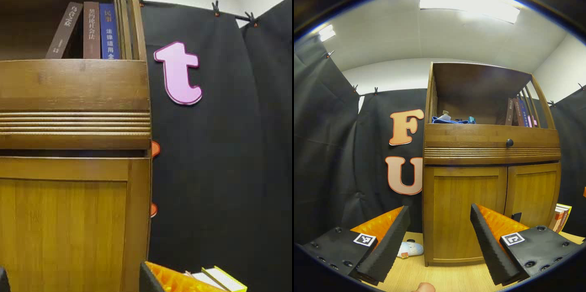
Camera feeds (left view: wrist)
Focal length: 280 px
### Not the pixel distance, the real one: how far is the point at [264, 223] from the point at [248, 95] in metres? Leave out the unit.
0.586

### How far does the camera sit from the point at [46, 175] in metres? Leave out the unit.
0.337

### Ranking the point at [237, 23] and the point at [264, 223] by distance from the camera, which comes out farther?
point at [237, 23]

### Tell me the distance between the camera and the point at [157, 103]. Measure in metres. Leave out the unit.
0.934

